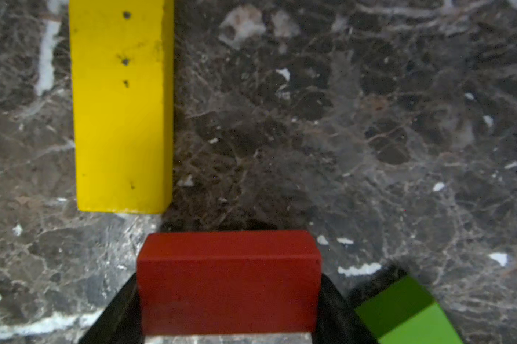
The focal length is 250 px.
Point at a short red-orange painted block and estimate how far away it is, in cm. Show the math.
Position in the image: (219, 283)
Edges: (138, 284), (320, 280)
Apparent span = sqrt((320 - 138)^2 + (284 - 280)^2) = 182 px
Real span ≈ 5.9 cm
Distance = focal length * real span / apparent span = 250 * 5.9 / 182 = 8.1 cm
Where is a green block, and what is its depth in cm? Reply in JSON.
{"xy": [403, 316], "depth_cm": 9.0}
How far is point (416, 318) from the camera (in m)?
0.088
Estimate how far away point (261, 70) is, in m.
0.092
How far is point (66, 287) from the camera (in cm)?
10.4
